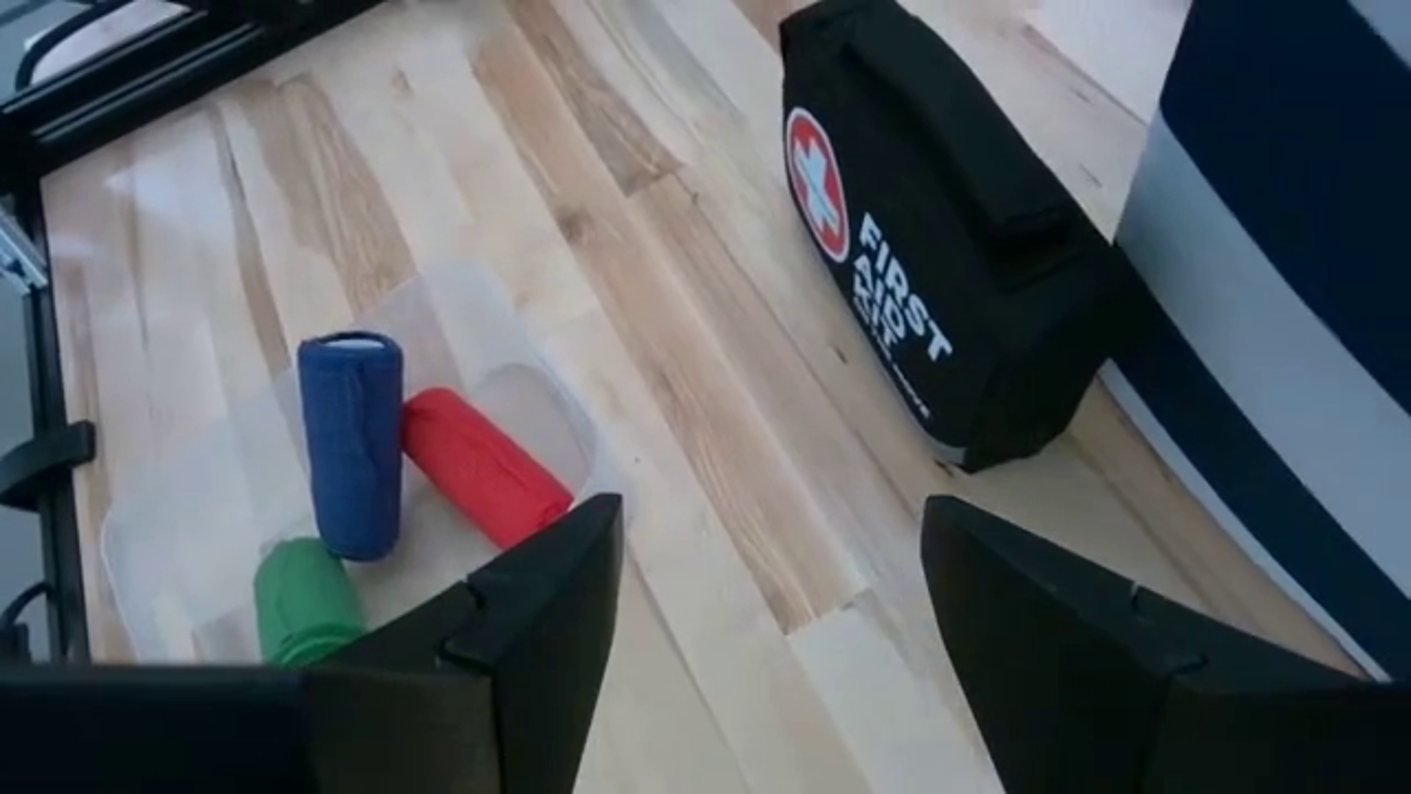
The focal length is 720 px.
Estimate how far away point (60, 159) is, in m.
0.53
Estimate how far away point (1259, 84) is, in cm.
17.3
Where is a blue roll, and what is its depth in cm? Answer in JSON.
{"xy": [349, 362], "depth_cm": 29.9}
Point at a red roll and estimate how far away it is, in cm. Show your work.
Position in the image: (488, 475)
Edges: (449, 497), (506, 435)
Size in pixels = √((506 - 449)² + (497 - 435)²) = 84 px
Actual size ≈ 3.8 cm
Depth = focal length · actual size / size in pixels = 720 · 3.8 / 84 = 32.6 cm
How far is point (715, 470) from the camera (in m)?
0.35
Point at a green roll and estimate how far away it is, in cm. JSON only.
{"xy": [305, 596], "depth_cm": 28.5}
